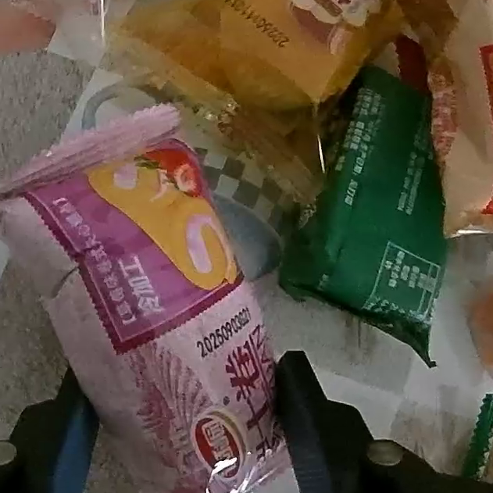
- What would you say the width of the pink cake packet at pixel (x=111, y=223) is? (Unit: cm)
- About 4.2 centimeters, judging by the image.
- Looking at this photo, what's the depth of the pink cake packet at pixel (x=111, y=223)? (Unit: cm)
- Roughly 9.2 centimeters.
